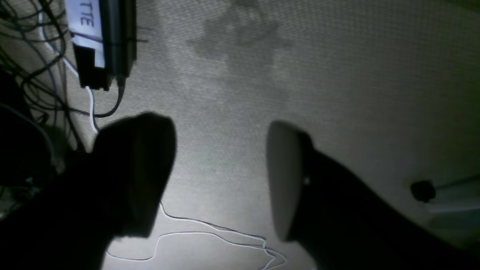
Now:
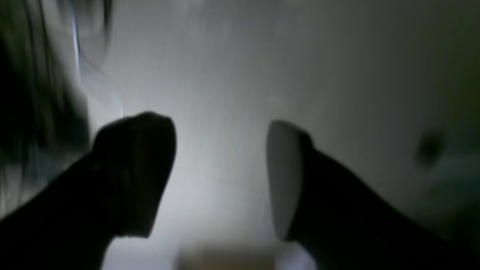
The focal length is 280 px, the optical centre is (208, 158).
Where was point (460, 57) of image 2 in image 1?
[437, 127]
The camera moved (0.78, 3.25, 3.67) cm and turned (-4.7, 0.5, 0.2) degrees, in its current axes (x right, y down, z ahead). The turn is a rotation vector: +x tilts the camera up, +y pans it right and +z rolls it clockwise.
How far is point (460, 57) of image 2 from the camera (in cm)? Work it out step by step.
Match in image 1: (437, 127)
Lens distortion: small
With the camera's turn undone = (437, 127) rotated by (4.7, -0.5, -0.2) degrees = (436, 103)
Parallax in y = 103 - 57 = 46 px
Pixels from centre = 103 - 158 = -55 px
Depth = (focal length * move down - pixels from centre * move ahead) / parallax = (280 * 3.25 - (-55) * 3.67) / 46 = (910 - (-201.85)) / 46 = 1111.85 / 46 = 24.2 cm
